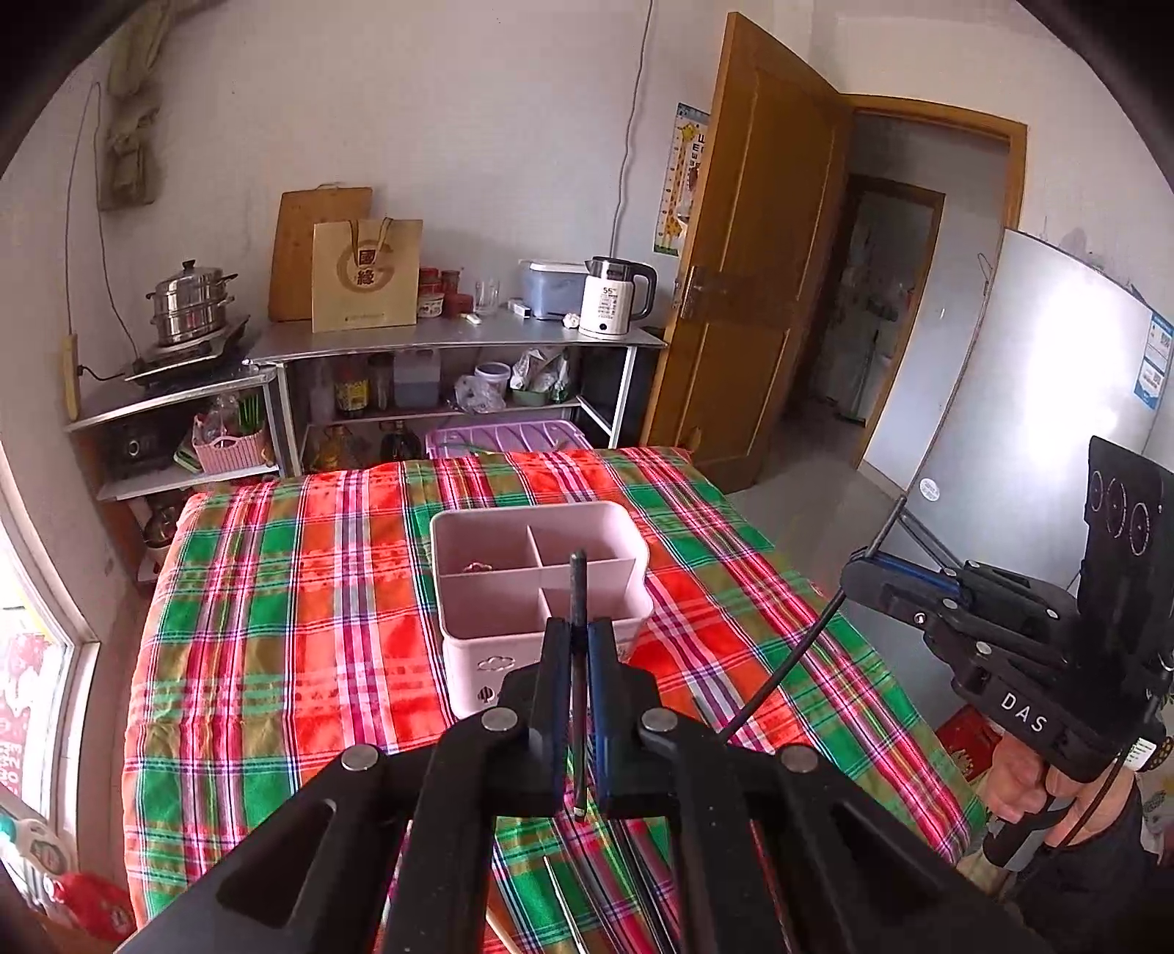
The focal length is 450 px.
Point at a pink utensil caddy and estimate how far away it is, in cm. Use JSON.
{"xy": [527, 577], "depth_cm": 31.1}
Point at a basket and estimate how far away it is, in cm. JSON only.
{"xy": [226, 455], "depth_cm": 91.5}
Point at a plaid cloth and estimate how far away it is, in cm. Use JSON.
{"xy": [291, 641], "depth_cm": 34.5}
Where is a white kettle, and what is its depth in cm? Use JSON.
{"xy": [605, 316], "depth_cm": 119.9}
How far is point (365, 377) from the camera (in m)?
1.303
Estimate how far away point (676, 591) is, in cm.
48.2
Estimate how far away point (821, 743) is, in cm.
34.1
